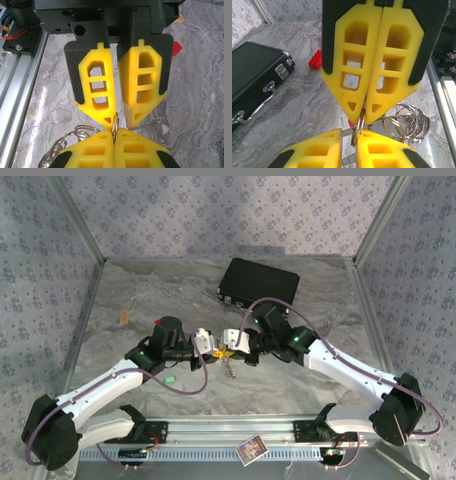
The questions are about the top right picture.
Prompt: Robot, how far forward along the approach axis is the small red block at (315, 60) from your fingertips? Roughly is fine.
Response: around 33 cm

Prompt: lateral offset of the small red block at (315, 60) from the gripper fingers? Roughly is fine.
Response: left by 10 cm

